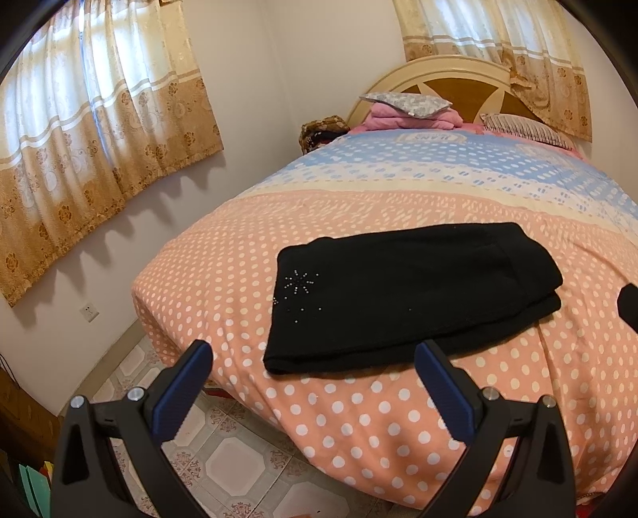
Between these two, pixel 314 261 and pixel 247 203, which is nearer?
pixel 314 261

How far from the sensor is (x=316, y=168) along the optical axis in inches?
27.45

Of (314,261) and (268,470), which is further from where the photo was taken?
(268,470)

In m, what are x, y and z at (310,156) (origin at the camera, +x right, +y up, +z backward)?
(-0.007, 0.478, -0.926)

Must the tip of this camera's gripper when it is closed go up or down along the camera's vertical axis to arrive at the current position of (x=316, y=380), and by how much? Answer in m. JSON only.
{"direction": "down", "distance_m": 0.055}

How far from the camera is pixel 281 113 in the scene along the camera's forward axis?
1735 millimetres

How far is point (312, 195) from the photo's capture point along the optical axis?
0.52 meters

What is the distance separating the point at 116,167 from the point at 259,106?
3.884 feet

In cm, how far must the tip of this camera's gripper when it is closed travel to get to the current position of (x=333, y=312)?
8.3

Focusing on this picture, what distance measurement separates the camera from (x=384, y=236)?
10.45 inches

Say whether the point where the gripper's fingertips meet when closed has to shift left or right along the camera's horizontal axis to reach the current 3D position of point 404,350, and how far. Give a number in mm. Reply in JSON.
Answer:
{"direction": "right", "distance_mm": 73}

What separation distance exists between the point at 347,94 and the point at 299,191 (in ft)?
5.22

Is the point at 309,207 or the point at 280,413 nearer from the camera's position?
the point at 280,413

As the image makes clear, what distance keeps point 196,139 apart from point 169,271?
113.5cm

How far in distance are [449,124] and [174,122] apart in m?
1.52

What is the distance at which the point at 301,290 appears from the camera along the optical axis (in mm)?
238

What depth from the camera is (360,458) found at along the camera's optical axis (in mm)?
136

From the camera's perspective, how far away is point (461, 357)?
0.557ft

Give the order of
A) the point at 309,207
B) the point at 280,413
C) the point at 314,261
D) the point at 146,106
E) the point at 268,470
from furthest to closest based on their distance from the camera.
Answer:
the point at 146,106 > the point at 268,470 > the point at 309,207 > the point at 314,261 > the point at 280,413

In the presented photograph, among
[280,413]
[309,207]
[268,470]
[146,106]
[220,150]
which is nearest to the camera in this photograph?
[280,413]

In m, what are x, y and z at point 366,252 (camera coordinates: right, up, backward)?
(0.058, 0.021, -0.256)

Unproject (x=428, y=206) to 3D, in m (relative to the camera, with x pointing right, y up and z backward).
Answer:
(0.203, 0.114, -0.378)

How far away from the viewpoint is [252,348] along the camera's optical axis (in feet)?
0.75

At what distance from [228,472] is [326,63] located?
2.52 m

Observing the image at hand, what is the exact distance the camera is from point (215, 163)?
1375mm

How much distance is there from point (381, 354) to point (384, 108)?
4.708ft

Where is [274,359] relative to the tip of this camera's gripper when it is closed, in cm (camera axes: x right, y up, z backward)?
(-3.0, -3.8, -6.3)
